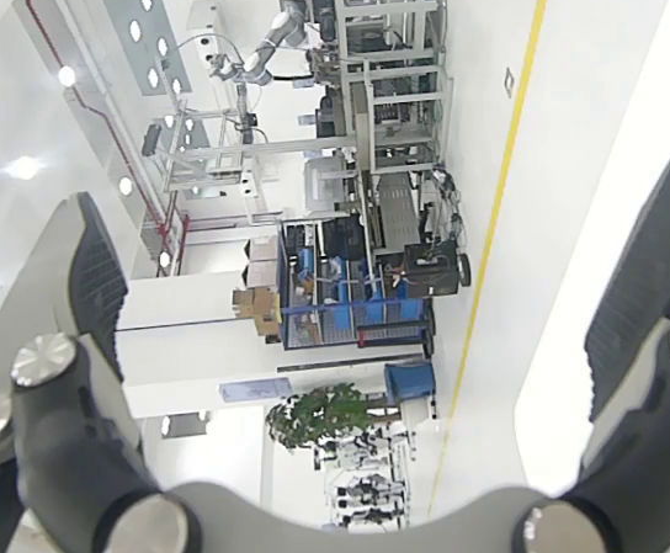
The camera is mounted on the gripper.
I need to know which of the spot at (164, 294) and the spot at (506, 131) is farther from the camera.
The spot at (164, 294)

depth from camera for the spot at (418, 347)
About 6.18 metres

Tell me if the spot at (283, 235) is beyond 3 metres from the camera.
Yes

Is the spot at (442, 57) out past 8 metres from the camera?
No

